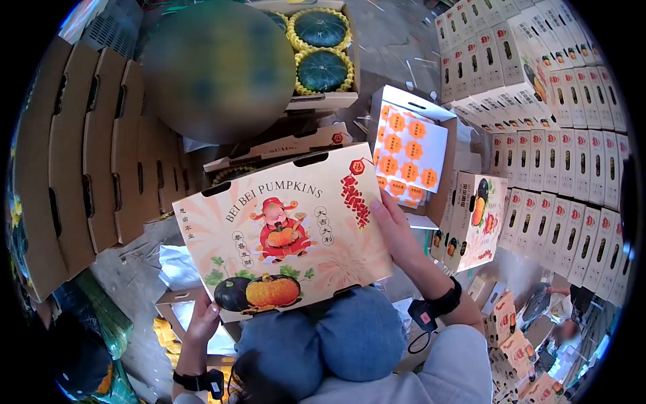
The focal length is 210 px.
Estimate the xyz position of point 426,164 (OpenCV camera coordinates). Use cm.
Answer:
(31.3, -12.7, 54.5)

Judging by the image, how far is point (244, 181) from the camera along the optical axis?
266mm

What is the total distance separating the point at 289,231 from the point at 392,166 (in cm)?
39.2

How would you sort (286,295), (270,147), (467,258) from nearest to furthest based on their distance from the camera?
(286,295)
(270,147)
(467,258)

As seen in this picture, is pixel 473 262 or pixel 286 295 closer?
pixel 286 295

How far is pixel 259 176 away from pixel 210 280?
0.599 ft

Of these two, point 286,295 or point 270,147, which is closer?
point 286,295

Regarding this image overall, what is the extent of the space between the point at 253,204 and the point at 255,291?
0.14 metres

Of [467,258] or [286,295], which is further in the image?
[467,258]

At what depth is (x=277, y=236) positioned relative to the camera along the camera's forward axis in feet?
0.94

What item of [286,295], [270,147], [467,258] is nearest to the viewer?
[286,295]

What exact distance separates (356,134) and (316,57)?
1.022 feet

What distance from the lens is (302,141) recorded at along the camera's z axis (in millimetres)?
401

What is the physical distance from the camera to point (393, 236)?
0.939 feet

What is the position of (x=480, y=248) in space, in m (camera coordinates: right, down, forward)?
(0.524, 0.134, 0.519)

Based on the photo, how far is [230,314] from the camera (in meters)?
0.29

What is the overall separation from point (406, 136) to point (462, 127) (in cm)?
27.3

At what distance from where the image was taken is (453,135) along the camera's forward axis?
20.12 inches

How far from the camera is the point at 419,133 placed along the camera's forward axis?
530 millimetres

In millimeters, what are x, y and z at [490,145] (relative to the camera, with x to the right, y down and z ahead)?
(692, -254, 599)

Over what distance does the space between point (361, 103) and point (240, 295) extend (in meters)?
0.56

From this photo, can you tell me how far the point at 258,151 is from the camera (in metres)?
0.39

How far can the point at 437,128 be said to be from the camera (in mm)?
520
